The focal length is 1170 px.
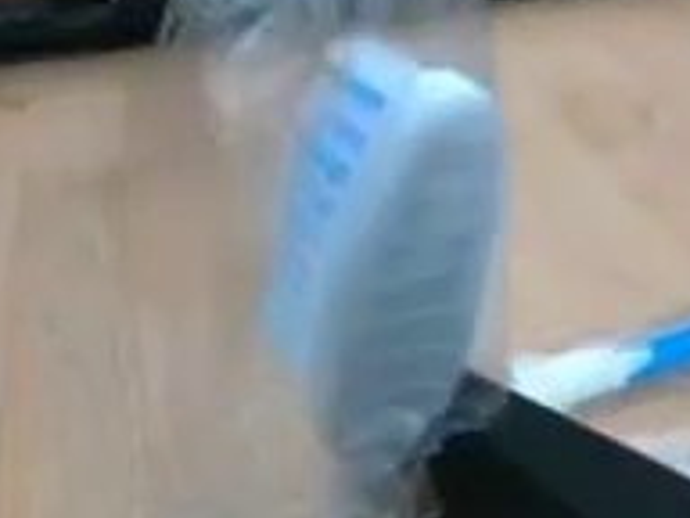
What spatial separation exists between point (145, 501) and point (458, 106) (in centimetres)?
26.5

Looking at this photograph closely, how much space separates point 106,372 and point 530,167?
199 mm

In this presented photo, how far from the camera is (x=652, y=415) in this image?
36.7 cm

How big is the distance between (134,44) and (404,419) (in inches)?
21.46

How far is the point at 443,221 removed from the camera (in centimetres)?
9.0

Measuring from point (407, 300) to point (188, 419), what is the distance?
0.918 ft

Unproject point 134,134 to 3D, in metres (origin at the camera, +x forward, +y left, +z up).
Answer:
(0.525, 0.096, 0.057)

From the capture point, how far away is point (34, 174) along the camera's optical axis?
49.4 cm

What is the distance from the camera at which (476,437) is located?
94 millimetres

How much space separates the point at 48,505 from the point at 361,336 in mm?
261

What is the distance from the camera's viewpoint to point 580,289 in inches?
16.49

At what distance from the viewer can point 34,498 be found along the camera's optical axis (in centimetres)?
33.1

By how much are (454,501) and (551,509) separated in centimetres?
1.6

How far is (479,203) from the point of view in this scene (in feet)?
0.296

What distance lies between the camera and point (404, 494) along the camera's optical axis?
0.324 ft

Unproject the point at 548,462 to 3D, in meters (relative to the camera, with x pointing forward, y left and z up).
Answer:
(0.086, -0.013, -0.014)

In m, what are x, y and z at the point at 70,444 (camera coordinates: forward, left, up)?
(0.351, 0.084, -0.057)

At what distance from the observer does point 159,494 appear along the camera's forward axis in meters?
0.334
